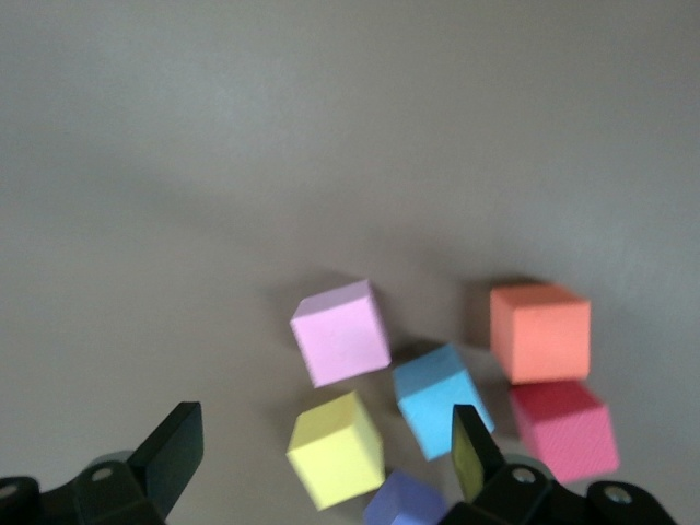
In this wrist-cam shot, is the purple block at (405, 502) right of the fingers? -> yes
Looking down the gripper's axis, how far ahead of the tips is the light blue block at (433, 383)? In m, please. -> 0.178 m
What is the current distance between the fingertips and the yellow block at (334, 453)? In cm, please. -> 21.4 cm
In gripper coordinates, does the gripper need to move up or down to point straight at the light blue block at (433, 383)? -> down
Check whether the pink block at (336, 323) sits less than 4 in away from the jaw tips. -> no
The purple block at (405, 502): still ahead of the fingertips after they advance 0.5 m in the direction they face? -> no
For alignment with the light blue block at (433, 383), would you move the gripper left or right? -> right
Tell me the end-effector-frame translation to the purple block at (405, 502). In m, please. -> 0.057 m right, 0.173 m down, 0.209 m forward
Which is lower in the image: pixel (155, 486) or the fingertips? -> pixel (155, 486)
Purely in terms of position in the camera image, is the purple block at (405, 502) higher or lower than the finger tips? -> lower
